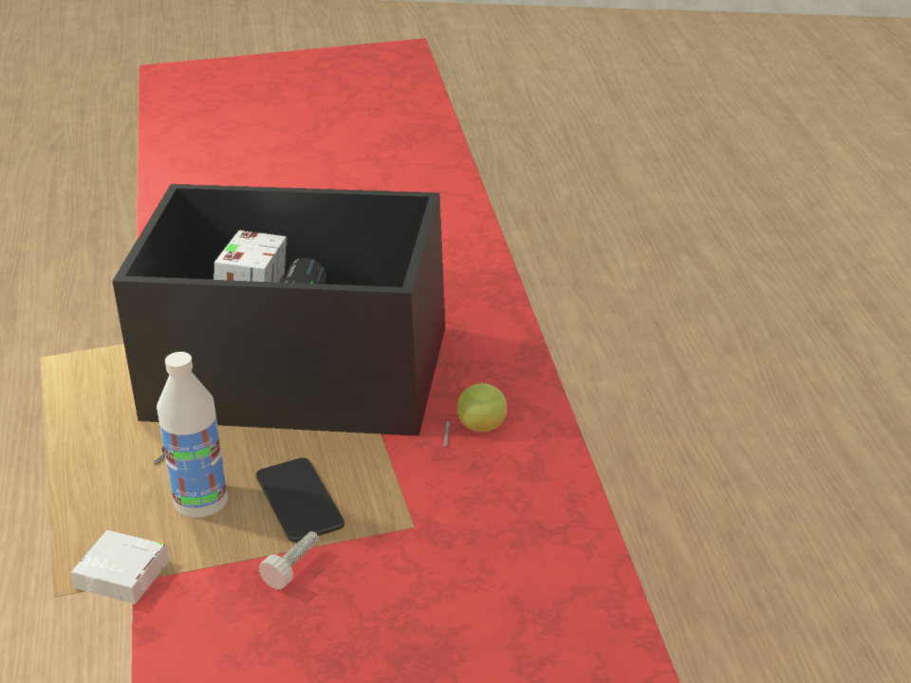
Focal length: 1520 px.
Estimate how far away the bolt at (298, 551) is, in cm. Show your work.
Physical span: about 8.4 cm
Edges: (265, 581), (317, 535)
Apparent span = sqrt((317 - 265)^2 + (581 - 535)^2) = 69 px
Depth = focal length * physical span / apparent span = 1520 * 8.4 / 69 = 185.0 cm
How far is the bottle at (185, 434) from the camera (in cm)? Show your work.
Physical span: about 6.5 cm
Edges: (163, 438), (217, 430)
Apparent span = sqrt((217 - 163)^2 + (438 - 430)^2) = 55 px
Depth = focal length * physical span / apparent span = 1520 * 6.5 / 55 = 179.6 cm
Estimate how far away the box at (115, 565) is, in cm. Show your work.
Physical span: about 8.8 cm
Edges: (83, 557), (156, 575)
Apparent span = sqrt((156 - 83)^2 + (575 - 557)^2) = 75 px
Depth = focal length * physical span / apparent span = 1520 * 8.8 / 75 = 178.3 cm
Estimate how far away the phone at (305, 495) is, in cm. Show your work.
Physical span: about 7.1 cm
Edges: (274, 513), (324, 486)
Apparent span = sqrt((324 - 274)^2 + (513 - 486)^2) = 57 px
Depth = focal length * physical span / apparent span = 1520 * 7.1 / 57 = 189.3 cm
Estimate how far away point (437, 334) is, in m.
2.12
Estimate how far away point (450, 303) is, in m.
2.26
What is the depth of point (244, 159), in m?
2.67
